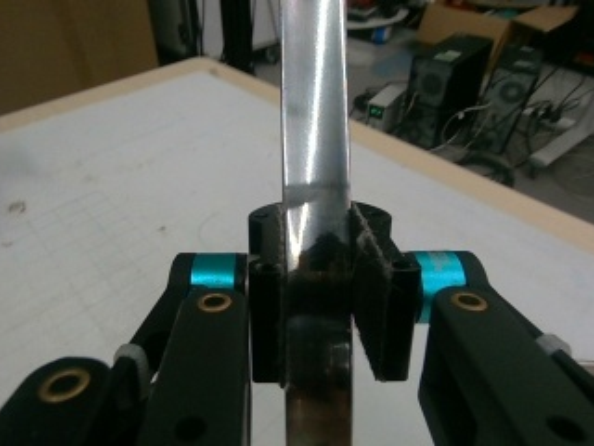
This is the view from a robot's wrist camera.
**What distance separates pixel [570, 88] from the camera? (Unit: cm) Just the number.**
213.4

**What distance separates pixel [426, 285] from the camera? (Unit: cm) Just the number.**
7.7

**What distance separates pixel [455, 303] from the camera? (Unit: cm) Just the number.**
6.7

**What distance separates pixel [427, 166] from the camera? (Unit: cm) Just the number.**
48.0

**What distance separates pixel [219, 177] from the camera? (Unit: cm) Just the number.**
42.7

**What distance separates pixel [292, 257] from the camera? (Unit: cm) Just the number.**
8.7

